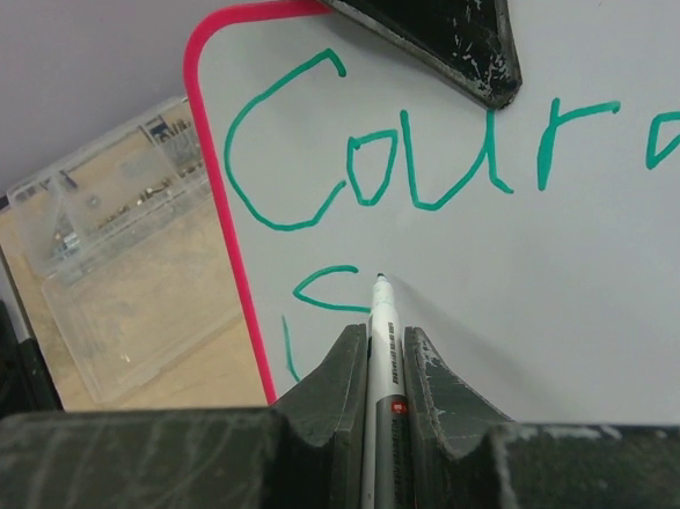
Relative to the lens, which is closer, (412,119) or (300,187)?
(412,119)

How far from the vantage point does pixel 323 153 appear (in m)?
0.192

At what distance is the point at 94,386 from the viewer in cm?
43.5

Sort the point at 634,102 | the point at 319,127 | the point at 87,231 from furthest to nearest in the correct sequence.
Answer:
the point at 87,231
the point at 319,127
the point at 634,102

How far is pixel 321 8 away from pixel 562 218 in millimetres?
113

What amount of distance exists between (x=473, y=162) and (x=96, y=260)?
1.420 feet

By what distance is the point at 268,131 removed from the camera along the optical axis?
193mm

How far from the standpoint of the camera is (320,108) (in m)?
0.184

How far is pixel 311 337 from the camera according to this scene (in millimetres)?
233

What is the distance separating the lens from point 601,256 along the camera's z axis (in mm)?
183

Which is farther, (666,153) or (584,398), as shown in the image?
(584,398)

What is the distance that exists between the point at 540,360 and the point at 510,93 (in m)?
0.113

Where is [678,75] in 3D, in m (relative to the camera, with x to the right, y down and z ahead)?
(0.110, -0.059, 0.152)

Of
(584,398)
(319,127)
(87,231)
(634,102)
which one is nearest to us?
(634,102)

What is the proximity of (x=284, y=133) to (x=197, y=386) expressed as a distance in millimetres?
283

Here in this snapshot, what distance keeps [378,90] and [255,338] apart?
12.8 cm

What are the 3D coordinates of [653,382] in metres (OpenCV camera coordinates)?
(0.134, 0.055, 0.200)

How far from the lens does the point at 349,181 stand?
194mm

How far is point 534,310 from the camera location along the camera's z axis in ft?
0.652

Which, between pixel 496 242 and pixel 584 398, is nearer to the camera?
pixel 496 242

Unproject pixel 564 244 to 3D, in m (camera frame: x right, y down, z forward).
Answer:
(0.086, -0.004, 0.184)

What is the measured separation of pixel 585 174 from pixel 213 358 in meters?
0.336

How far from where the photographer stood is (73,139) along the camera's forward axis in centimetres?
65.7
